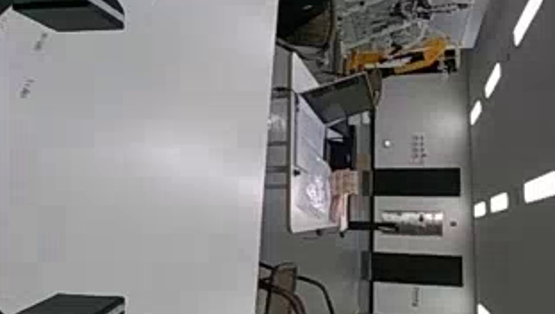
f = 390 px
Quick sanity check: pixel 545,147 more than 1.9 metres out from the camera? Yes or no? Yes.
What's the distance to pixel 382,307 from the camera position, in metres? 9.510 metres.
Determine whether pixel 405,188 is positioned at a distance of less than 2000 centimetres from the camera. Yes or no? Yes.
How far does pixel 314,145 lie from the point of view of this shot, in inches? 57.6 inches.
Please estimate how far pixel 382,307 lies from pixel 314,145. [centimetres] 926.2 centimetres.
